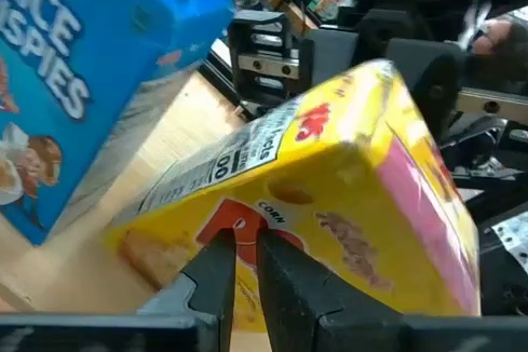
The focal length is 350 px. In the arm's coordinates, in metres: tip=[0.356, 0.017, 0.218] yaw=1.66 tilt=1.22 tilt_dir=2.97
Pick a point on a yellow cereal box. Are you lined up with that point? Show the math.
Yellow cereal box: at (327, 175)
Where the gripper would land if lowered straight down: (250, 245)
Offset right in the picture: about -0.003 m
Offset up in the picture: about -0.001 m
Picture right, in the arm's axes = (cos(yaw), sin(yaw)) = (cos(1.66), sin(1.66)) = (-0.089, 0.996)
Picture up, in the arm's axes = (-sin(yaw), cos(yaw)) = (-0.996, -0.089)
Move = offset right * picture right + offset up * picture up = -0.003 * (-0.089, 0.996) + (-0.001) * (-0.996, -0.089) = (0.001, -0.003) m
New position = tip + move = (0.356, 0.017) + (0.001, -0.003) = (0.357, 0.014) m
Length of the move = sqrt(0.001^2 + (-0.003)^2) = 0.003 m
Lined up (within 0.02 m)? 0.003 < 0.02, so yes
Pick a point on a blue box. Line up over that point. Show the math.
Blue box: at (61, 64)
Where the gripper would land if lowered straight down: (250, 245)
Offset right in the picture: about -0.072 m
Offset up in the picture: about 0.030 m
Picture right, in the arm's axes = (cos(yaw), sin(yaw)) = (cos(1.66), sin(1.66)) = (-0.089, 0.996)
Picture up, in the arm's axes = (-sin(yaw), cos(yaw)) = (-0.996, -0.089)
Move = offset right * picture right + offset up * picture up = -0.072 * (-0.089, 0.996) + 0.030 * (-0.996, -0.089) = (-0.023, -0.074) m
New position = tip + move = (0.356, 0.017) + (-0.023, -0.074) = (0.333, -0.057) m
Length of the move = sqrt((-0.023)^2 + (-0.074)^2) = 0.077 m
Already lined up (within 0.02 m)? 0.077 >= 0.02, so no
